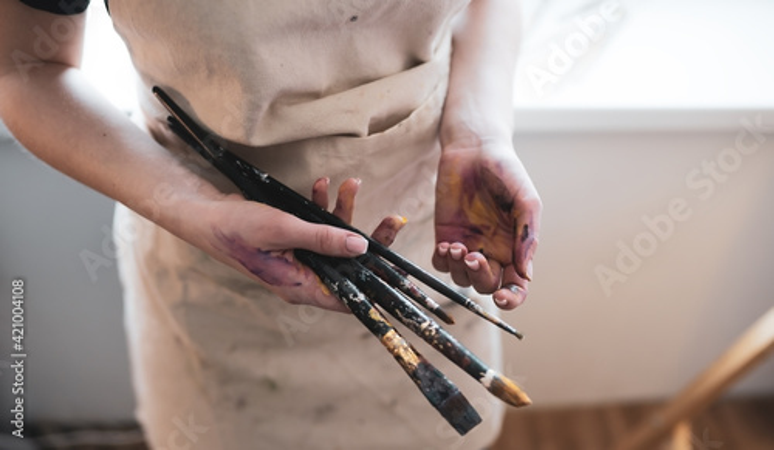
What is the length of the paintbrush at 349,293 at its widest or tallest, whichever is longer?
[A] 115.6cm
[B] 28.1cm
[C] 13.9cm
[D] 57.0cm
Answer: B
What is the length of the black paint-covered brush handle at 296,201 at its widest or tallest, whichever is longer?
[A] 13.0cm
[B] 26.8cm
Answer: B
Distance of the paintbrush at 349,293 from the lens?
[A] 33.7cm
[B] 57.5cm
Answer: B
